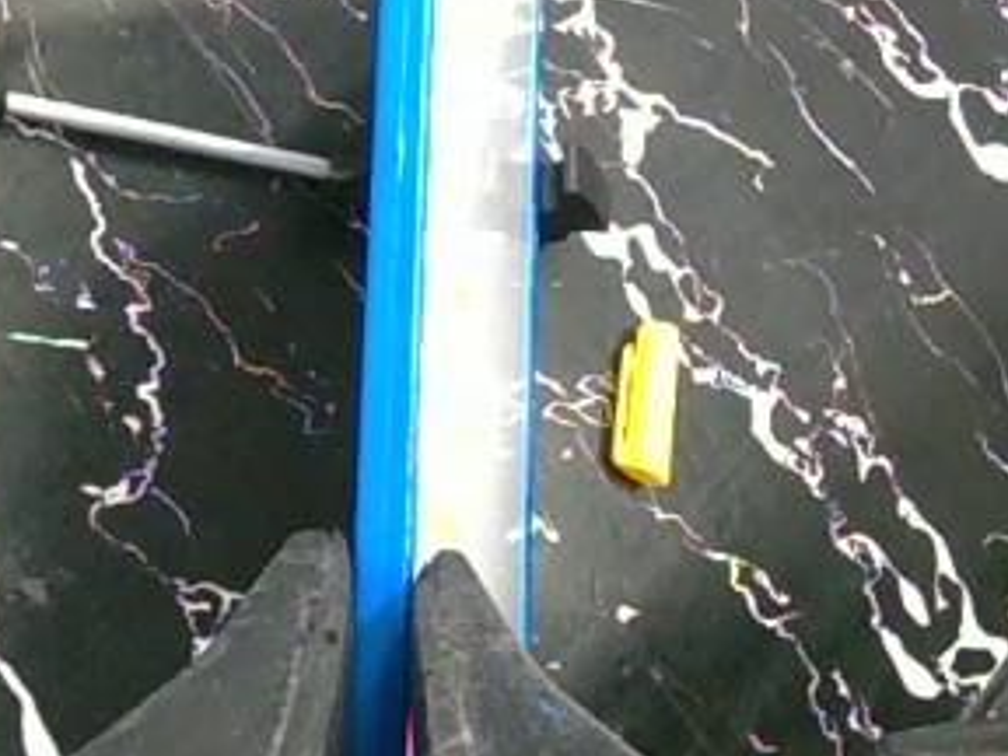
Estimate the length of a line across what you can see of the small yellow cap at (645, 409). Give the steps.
Actual span ≈ 4.2 cm
Edges: (640, 480), (652, 323)
Apparent span = sqrt((652 - 640)^2 + (480 - 323)^2) = 157 px
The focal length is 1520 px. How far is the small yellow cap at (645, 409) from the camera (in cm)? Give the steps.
Distance from the camera = focal length * actual span / apparent span = 1520 * 4.2 / 157 = 40.7 cm
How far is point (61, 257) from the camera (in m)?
0.34
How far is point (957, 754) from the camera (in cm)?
24.2
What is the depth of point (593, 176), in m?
0.40
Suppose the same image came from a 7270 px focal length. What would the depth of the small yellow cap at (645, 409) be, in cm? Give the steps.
Distance from the camera = focal length * actual span / apparent span = 7270 * 4.2 / 157 = 194.5 cm
